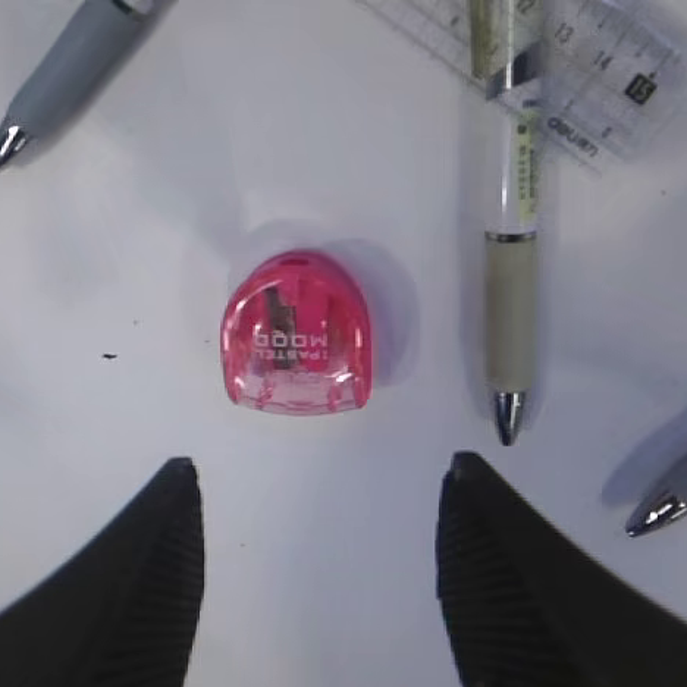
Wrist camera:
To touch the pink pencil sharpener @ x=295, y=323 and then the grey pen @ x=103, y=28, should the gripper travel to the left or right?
Left.
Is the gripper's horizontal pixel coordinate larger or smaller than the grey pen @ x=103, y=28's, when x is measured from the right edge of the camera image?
Smaller.
